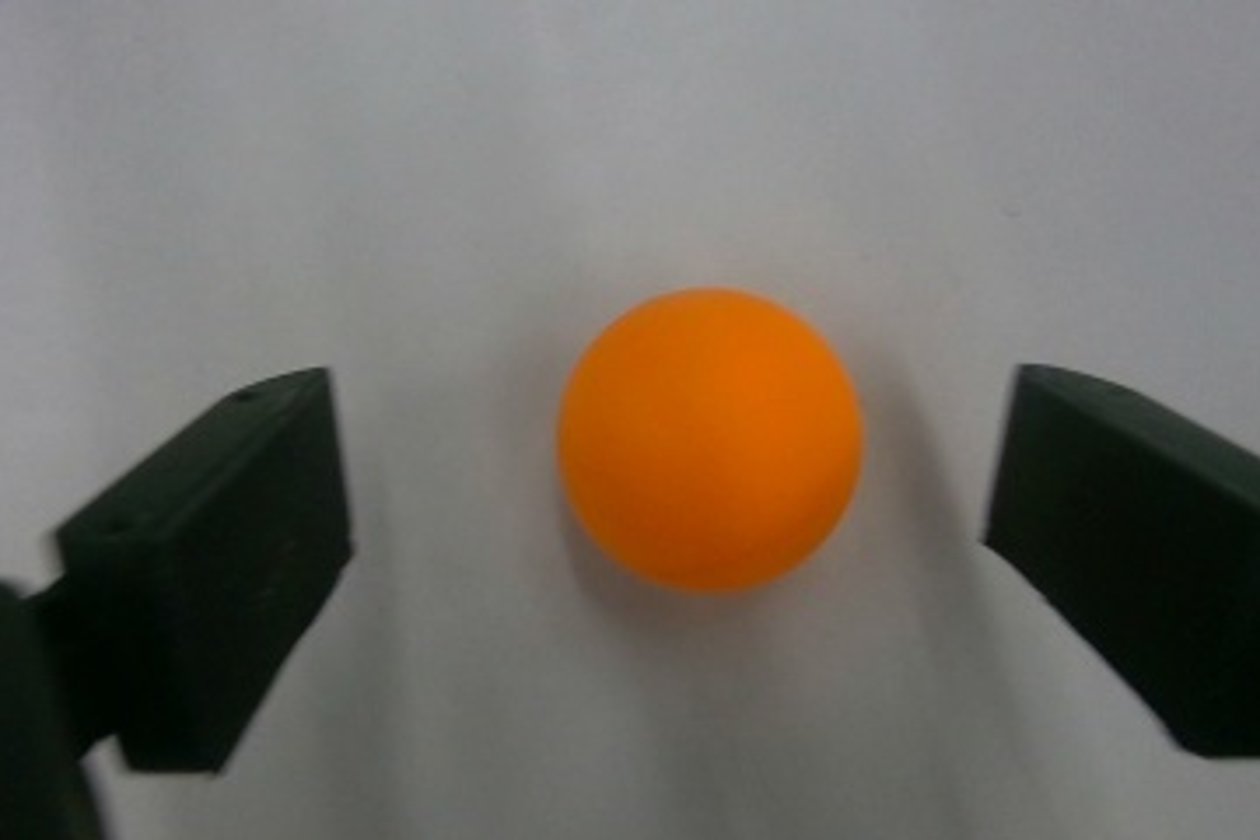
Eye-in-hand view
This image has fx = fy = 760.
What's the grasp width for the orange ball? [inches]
1.5 in

